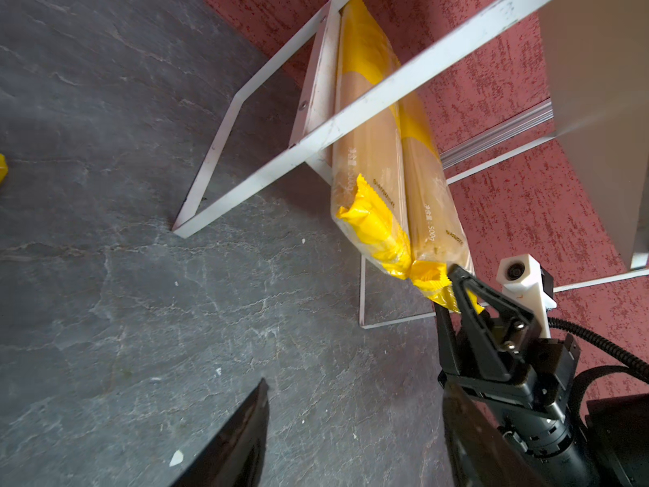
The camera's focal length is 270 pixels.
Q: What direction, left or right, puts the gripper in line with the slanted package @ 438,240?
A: right
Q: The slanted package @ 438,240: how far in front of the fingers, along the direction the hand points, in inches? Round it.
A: 5
